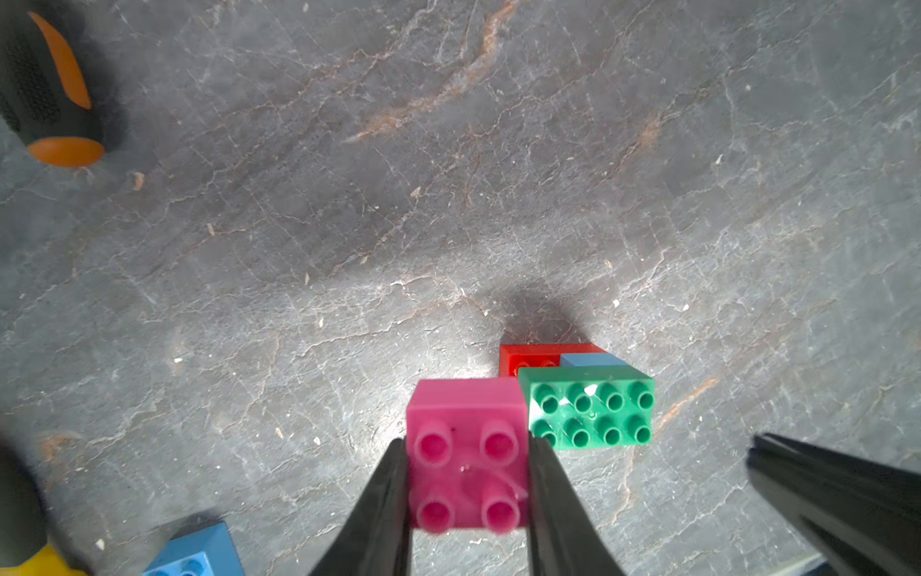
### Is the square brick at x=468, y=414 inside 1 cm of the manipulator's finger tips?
no

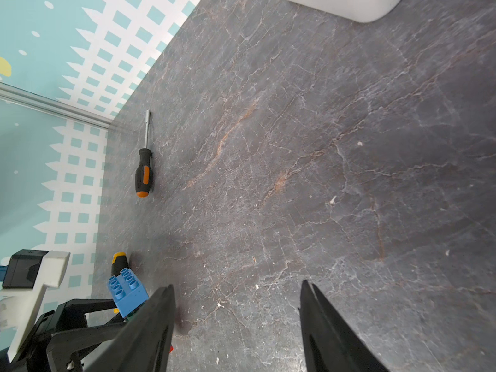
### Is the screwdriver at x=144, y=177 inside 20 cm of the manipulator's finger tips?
no

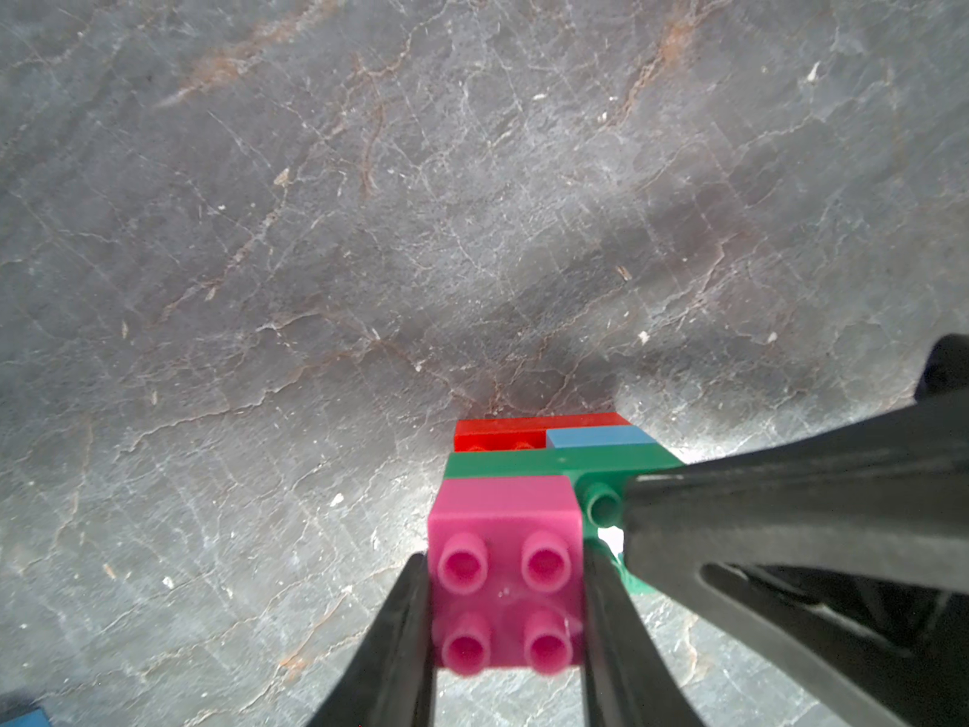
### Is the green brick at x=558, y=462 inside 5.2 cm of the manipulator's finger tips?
yes

